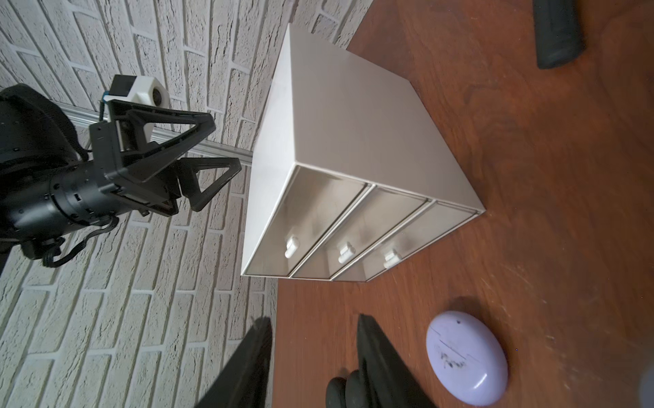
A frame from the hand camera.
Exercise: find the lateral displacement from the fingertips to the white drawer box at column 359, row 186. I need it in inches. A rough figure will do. Right by 1 in
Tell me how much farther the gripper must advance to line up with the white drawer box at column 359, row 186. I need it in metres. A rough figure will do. 0.06 m
